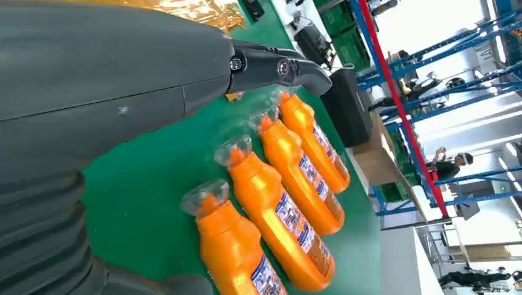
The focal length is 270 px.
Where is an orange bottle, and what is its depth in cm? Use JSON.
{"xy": [296, 110], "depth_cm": 54.9}
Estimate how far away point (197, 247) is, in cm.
33.5
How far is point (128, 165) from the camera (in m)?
0.294
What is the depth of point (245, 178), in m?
0.376
